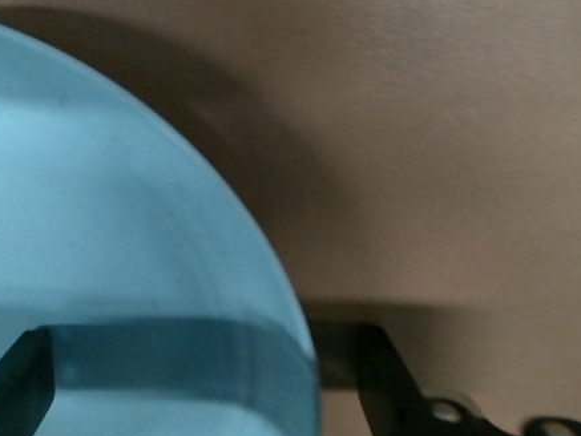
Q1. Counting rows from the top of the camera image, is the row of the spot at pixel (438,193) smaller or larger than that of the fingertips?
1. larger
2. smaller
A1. 2. smaller

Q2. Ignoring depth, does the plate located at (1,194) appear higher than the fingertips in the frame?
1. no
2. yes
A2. 2. yes

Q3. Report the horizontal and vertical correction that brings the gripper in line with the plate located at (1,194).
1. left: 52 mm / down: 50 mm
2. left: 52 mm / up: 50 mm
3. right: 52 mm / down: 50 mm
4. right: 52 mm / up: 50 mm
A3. 2. left: 52 mm / up: 50 mm

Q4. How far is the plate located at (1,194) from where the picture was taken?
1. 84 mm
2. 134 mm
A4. 2. 134 mm

